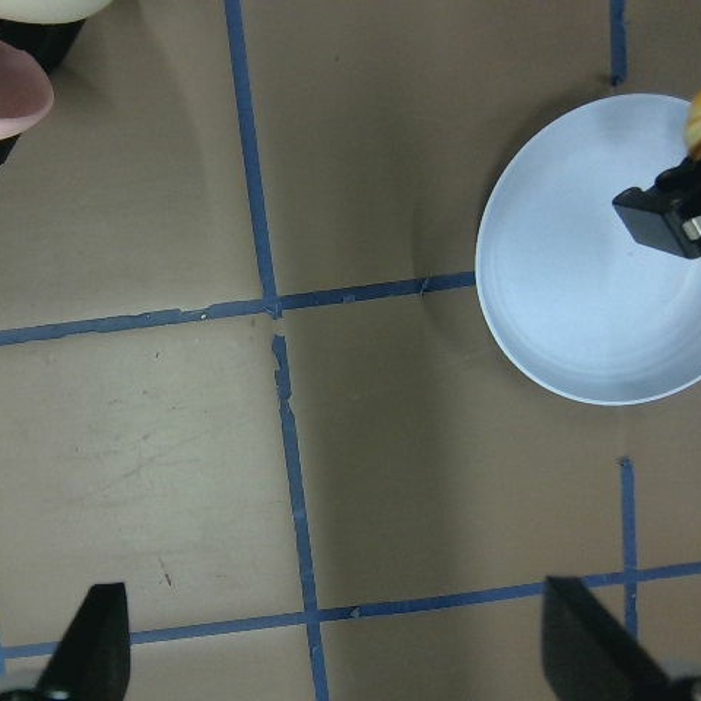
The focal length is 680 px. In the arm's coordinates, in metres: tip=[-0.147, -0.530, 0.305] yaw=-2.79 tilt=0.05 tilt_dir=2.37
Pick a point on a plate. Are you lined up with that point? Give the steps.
Plate: at (612, 320)
Going straight down, the gripper lands at: (288, 365)
Error right in the picture: about 0.223 m
Error up in the picture: about 0.028 m
Picture right, in the arm's axes = (cos(yaw), sin(yaw)) = (cos(-2.79), sin(-2.79)) = (-0.939, -0.344)
Picture up, in the arm's axes = (-sin(yaw), cos(yaw)) = (0.344, -0.939)
Move = error right * picture right + error up * picture up = 0.223 * (-0.939, -0.344) + 0.028 * (0.344, -0.939) = (-0.200, -0.103) m
Target = tip + move = (-0.147, -0.530) + (-0.200, -0.103) = (-0.347, -0.633) m
Length of the move = sqrt((-0.200)^2 + (-0.103)^2) = 0.225 m
Lined up (within 0.02 m)? 0.225 >= 0.02, so no
